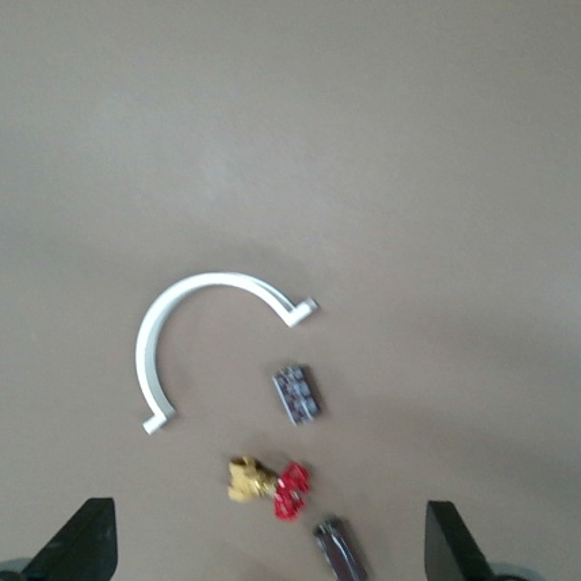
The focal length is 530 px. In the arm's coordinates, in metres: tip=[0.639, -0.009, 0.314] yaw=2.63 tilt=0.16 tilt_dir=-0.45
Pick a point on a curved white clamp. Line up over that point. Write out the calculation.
Curved white clamp: pixel (291, 312)
Spot straight below the gripper: (349, 363)
Offset right in the image ~ -0.048 m
Offset up in the image ~ 0.050 m
Image right, in the arm's axes = (cos(yaw), sin(yaw)) = (cos(2.63), sin(2.63)) = (-0.872, 0.490)
Image up, in the arm's axes = (-sin(yaw), cos(yaw)) = (-0.490, -0.872)
Move = offset right * image right + offset up * image up = -0.048 * (-0.872, 0.490) + 0.050 * (-0.490, -0.872) = (0.017, -0.067) m
New position = tip + move = (0.639, -0.009) + (0.017, -0.067) = (0.656, -0.076) m
Length of the move = sqrt(0.017**2 + (-0.067)**2) = 0.069 m
Lined up before the move (within 0.02 m)? 0.069 >= 0.02, so no
